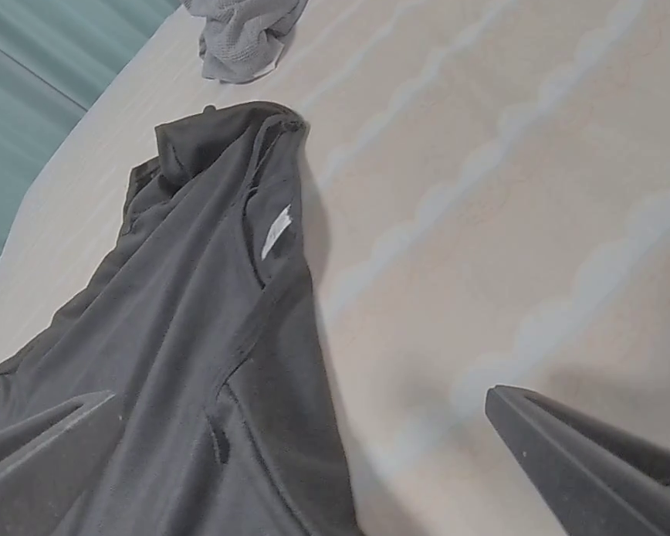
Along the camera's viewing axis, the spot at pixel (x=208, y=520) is 18 cm out.
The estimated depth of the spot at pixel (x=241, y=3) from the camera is 32 cm.
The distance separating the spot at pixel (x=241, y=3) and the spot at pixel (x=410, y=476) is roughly 39 cm.
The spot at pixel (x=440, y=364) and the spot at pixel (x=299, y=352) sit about 7 cm from each other.
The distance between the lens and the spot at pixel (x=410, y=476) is 14 cm.
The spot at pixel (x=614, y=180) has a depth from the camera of 14 cm.
